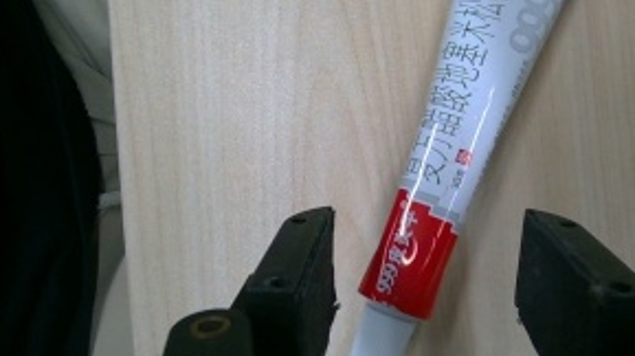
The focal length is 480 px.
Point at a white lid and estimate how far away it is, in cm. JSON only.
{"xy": [385, 332], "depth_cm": 12.5}
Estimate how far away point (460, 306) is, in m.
0.141
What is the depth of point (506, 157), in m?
0.141
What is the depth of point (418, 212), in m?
0.123
